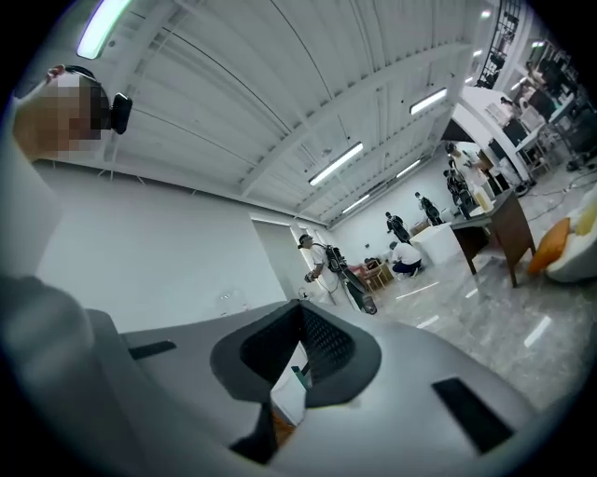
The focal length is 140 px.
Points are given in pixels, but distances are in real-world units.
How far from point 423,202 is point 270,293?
5533 millimetres

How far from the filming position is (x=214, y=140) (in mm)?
1395

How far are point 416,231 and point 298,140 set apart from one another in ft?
16.425

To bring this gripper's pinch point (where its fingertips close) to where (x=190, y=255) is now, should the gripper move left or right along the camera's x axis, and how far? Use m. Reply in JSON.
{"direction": "left", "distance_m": 1.136}

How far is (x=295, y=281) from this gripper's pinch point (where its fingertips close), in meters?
2.820

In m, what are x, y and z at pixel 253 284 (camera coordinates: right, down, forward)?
(-0.595, 0.655, 1.713)

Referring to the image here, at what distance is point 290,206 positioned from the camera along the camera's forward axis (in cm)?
389.3

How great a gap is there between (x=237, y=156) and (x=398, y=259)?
3680 millimetres

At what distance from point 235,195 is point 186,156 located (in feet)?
3.110

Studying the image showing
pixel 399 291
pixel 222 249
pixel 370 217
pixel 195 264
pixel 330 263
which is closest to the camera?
pixel 195 264

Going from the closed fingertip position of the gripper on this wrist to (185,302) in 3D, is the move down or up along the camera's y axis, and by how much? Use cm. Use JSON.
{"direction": "down", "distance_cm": 55.2}

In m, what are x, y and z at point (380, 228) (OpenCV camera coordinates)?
(2.843, -0.185, 4.575)

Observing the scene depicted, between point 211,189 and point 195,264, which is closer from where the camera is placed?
point 195,264

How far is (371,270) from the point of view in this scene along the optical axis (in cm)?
354.0

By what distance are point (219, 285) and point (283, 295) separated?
964 mm

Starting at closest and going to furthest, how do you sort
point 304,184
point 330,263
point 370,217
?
point 330,263 → point 304,184 → point 370,217

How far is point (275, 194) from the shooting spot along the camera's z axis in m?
3.064

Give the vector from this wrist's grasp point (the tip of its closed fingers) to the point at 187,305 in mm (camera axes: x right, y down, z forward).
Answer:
(-979, 579, 873)

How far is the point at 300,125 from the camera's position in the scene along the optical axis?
68.42 inches

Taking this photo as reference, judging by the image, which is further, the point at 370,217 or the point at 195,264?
the point at 370,217

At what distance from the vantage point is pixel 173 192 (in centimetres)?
142.7

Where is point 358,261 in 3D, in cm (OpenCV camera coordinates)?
(216.8, 100.3, 488.6)

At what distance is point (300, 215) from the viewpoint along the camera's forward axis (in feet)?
14.068

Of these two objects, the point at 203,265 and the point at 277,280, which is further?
the point at 277,280

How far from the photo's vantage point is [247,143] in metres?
1.693

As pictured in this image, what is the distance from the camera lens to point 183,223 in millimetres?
1375

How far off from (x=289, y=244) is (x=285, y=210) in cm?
88.7
